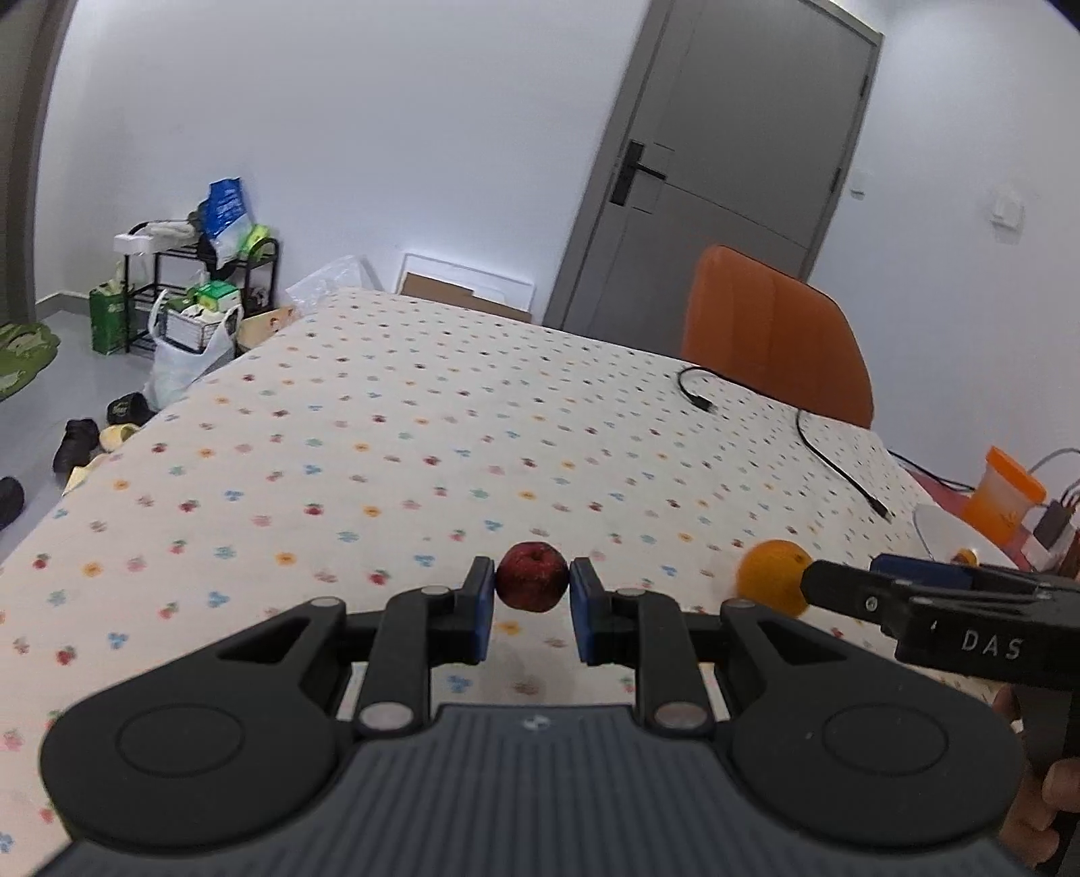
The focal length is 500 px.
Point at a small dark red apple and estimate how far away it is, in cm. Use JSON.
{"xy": [534, 573], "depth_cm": 14.5}
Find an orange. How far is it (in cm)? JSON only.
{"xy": [770, 571], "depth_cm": 22.0}
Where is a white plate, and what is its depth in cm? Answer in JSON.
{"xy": [943, 534], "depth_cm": 33.3}
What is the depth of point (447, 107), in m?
1.371
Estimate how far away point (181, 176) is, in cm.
138.1
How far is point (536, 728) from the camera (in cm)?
5.7
